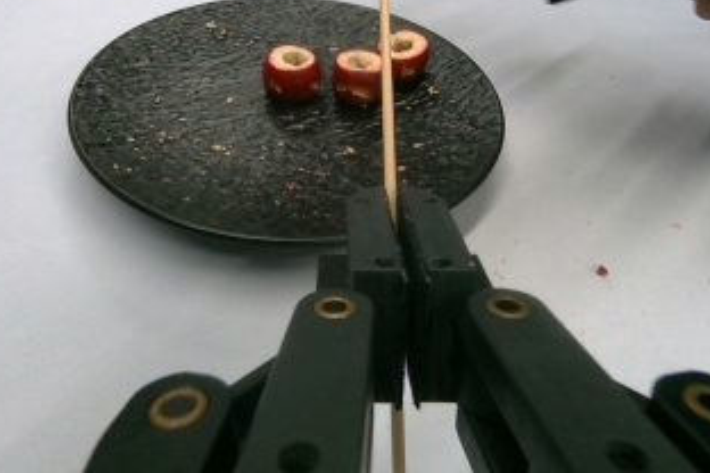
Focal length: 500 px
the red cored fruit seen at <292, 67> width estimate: 2.8 cm
